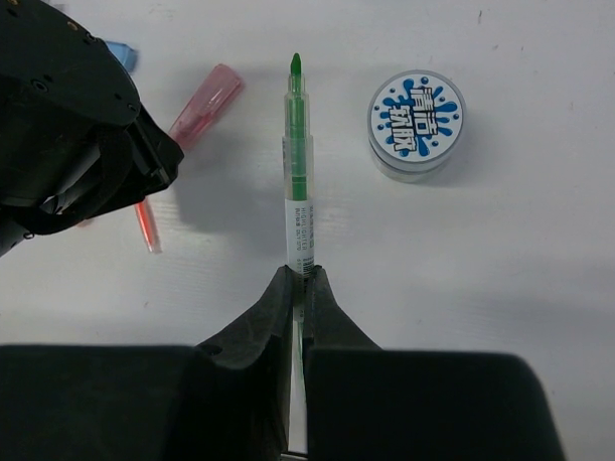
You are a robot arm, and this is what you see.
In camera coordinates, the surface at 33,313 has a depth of 15.2 in.
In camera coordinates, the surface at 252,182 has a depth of 13.6 in.
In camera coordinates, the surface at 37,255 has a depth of 15.2 in.
